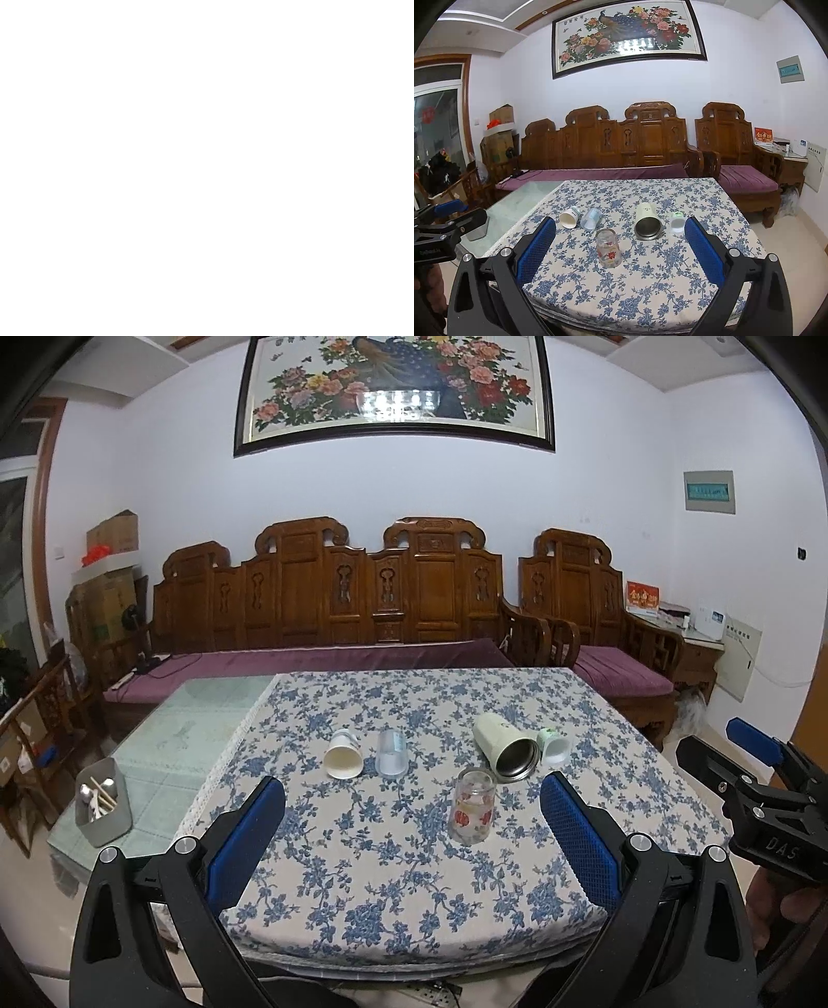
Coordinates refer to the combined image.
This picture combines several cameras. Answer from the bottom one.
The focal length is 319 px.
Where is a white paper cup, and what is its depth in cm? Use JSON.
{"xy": [343, 756], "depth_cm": 53.9}
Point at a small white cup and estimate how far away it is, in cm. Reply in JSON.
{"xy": [555, 745], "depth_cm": 56.9}
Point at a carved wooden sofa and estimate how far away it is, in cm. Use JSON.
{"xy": [331, 605], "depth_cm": 156.1}
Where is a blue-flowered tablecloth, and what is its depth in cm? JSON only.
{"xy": [394, 864], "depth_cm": 39.1}
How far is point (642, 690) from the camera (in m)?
1.120
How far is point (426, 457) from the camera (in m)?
1.343
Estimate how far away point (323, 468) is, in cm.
133.7
